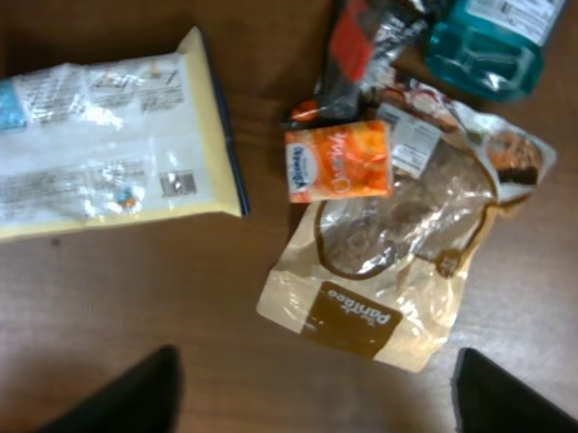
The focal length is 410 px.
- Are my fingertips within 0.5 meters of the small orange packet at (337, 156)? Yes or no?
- Yes.
